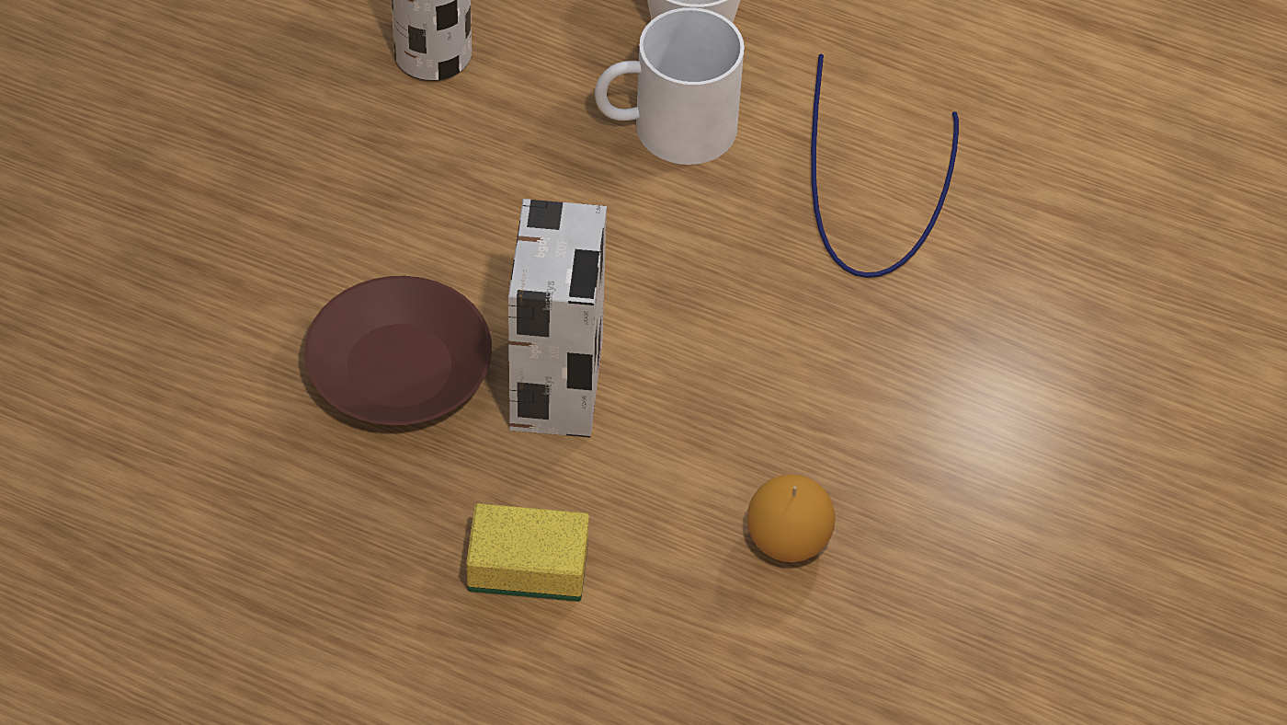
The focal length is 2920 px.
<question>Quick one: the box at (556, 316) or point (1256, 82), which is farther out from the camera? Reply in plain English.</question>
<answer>Point (1256, 82) is further away.</answer>
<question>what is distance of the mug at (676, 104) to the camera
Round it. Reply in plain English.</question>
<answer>That's 2.4m.</answer>
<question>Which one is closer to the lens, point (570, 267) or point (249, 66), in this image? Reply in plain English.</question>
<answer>Should be point (570, 267).</answer>
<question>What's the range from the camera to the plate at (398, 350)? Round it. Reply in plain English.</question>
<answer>It's roughly 2.3m from the lens.</answer>
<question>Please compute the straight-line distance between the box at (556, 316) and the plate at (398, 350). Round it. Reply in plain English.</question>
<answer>approx 0.2m</answer>
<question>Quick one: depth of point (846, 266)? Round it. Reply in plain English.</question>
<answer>It's roughly 2.4m from the lens.</answer>
